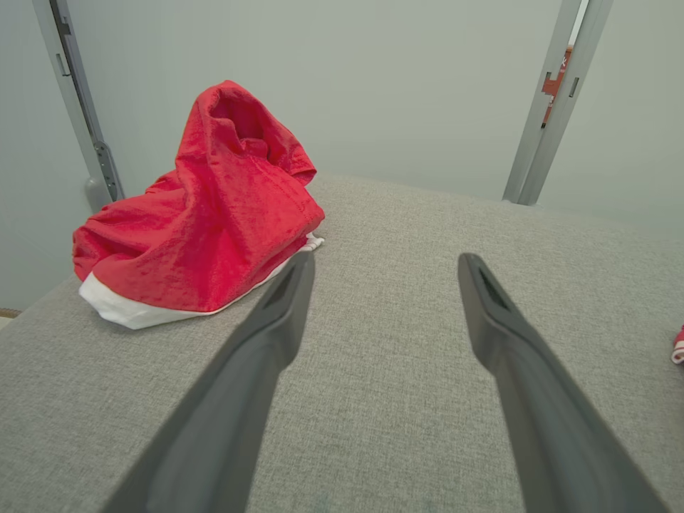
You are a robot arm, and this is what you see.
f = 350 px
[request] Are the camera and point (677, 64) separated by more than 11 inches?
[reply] Yep
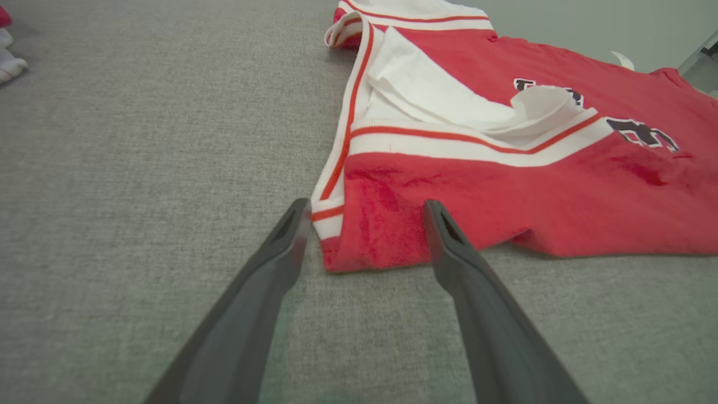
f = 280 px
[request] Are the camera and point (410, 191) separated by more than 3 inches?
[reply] Yep
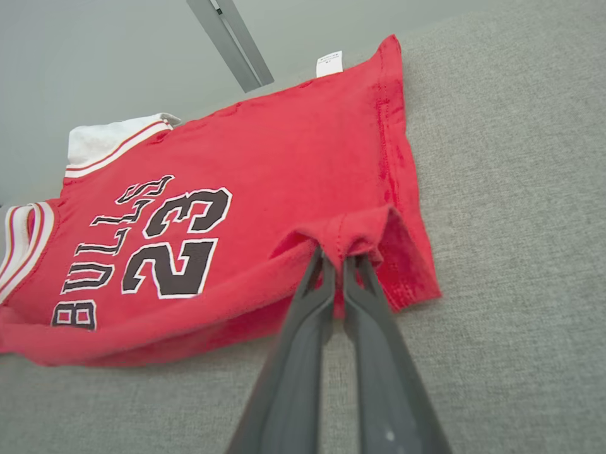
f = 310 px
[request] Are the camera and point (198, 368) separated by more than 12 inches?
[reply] Nope
